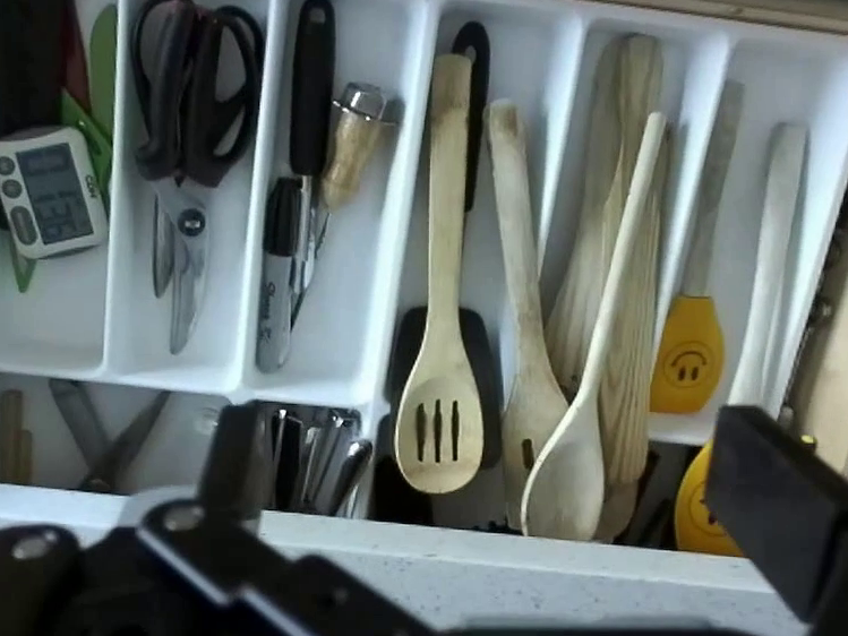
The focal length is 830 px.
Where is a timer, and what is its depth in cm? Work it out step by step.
Pixel: (46, 192)
Opposite edges: (31, 129), (65, 253)
Size in pixels = sqrt((65 - 31)^2 + (253 - 129)^2) = 129 px
Actual size ≈ 8.3 cm
Distance = focal length * actual size / size in pixels = 830 * 8.3 / 129 = 53.4 cm
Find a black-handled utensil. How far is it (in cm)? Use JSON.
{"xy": [313, 88], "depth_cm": 52.7}
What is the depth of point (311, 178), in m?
0.544
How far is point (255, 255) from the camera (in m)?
0.554
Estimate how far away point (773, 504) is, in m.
0.138
